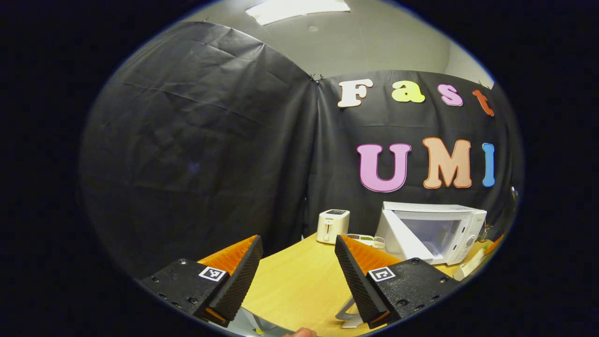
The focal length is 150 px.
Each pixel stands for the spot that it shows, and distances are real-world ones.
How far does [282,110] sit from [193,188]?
2.093 feet

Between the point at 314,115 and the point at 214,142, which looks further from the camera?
the point at 314,115

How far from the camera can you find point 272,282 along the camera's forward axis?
11.64 inches

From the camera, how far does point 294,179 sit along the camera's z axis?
2.755 ft

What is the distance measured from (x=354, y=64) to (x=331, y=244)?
166.4 cm

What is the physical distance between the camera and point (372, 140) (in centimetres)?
77.5

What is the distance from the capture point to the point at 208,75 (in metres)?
0.428

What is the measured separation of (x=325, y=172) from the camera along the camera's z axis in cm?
92.5

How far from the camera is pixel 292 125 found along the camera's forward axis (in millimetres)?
813

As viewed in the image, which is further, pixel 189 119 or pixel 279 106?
pixel 279 106

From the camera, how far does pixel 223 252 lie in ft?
0.310

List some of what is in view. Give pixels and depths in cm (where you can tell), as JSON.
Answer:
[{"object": "tabletop", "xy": [300, 285]}, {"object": "open microwave oven", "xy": [435, 231]}, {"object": "small cream toaster", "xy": [332, 226], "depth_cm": 59.9}]

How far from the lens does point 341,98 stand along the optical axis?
0.960 m

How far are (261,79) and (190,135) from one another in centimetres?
50.4

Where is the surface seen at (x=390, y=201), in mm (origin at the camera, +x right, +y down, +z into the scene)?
(483, 179, 670)

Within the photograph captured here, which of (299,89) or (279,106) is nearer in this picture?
(279,106)

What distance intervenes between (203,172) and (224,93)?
383 millimetres

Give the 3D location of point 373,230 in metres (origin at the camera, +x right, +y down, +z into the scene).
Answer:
(0.416, 0.370, 0.701)
